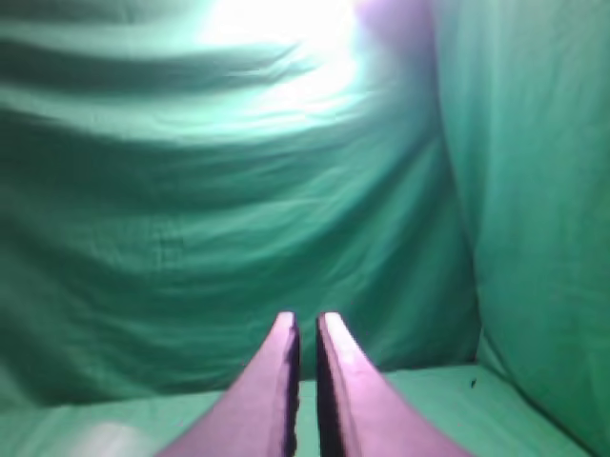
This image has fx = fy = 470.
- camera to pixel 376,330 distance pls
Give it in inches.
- Its depth is about 29.7 in.
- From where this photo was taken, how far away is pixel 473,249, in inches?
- Estimated at 28.5 in.
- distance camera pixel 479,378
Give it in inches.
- Roughly 25.5 in.
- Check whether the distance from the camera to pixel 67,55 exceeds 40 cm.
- yes
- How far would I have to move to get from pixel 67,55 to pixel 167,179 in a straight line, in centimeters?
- That's roughly 22.8 cm.
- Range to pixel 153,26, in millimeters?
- Its depth is about 702 mm.
